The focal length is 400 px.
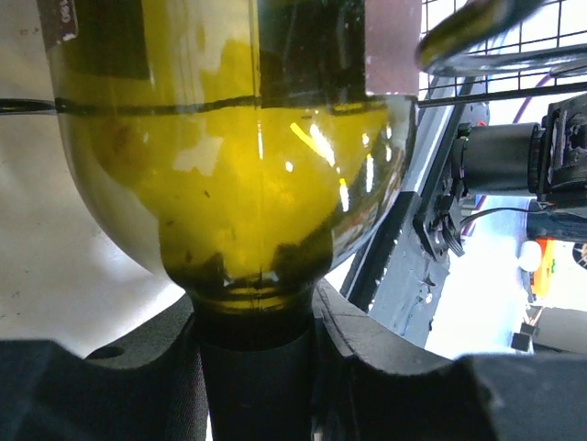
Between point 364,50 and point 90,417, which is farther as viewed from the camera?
point 364,50

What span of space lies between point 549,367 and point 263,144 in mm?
48

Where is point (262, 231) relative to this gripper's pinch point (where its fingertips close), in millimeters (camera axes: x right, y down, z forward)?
(6, -17, -77)

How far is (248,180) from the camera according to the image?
0.221ft

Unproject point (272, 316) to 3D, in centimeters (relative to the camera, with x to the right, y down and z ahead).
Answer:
(-0.5, 2.1, 8.6)

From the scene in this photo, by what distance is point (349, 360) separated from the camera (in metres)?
0.064

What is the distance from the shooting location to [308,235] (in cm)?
7.6

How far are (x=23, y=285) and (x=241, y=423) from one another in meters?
0.072

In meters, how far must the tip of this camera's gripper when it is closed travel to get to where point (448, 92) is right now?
0.292

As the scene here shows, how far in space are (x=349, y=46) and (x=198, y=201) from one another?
0.036m

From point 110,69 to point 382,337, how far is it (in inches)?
2.77

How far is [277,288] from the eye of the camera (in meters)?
0.080

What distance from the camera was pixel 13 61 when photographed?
99 millimetres

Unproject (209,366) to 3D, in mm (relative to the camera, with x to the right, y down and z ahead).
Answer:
(-20, 35, 93)

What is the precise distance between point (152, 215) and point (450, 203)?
1.059ft

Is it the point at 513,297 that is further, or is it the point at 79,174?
the point at 513,297

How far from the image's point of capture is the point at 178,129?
0.209 feet

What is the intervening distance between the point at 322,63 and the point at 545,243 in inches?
30.62

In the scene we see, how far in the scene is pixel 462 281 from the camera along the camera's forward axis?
44.5 centimetres

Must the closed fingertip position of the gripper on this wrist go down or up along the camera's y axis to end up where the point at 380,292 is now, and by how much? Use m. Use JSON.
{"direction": "down", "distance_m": 0.032}

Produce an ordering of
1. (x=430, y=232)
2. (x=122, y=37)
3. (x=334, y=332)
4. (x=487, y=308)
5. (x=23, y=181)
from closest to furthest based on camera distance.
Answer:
(x=122, y=37), (x=334, y=332), (x=23, y=181), (x=430, y=232), (x=487, y=308)

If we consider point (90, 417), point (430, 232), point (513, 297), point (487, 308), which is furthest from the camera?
point (513, 297)

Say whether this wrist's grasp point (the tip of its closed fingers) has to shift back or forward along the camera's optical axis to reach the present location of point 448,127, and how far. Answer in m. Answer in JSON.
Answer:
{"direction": "forward", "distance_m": 0.218}

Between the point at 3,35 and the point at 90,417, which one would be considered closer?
the point at 90,417

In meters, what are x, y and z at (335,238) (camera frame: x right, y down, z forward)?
(0.008, 0.004, 0.080)

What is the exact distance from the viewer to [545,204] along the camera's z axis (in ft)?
1.068

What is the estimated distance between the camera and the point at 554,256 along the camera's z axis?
2.506ft
